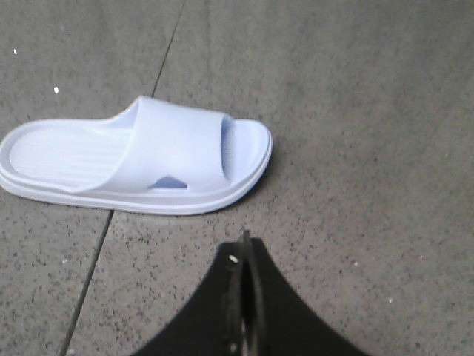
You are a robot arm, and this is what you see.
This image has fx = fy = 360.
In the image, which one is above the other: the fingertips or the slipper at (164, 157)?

the slipper at (164, 157)

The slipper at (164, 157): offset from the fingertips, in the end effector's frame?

left 6.0 cm, down 2.2 cm, forward 17.5 cm

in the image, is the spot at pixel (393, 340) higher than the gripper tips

no

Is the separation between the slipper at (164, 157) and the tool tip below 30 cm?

yes

